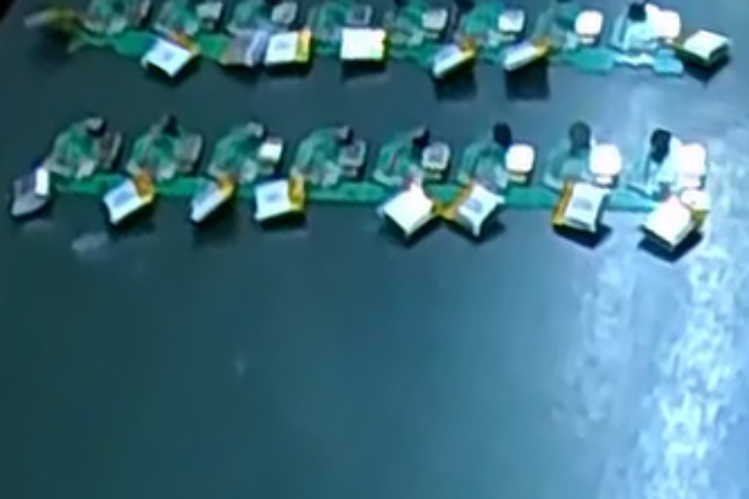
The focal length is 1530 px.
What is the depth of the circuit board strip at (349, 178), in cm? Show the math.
Edges: (42, 161), (711, 196)
Physical size: about 21.9 cm
Apparent size = sqrt((711 - 42)^2 + (196 - 161)^2) = 670 px
Depth = focal length * physical size / apparent size = 1530 * 21.9 / 670 = 50.0 cm
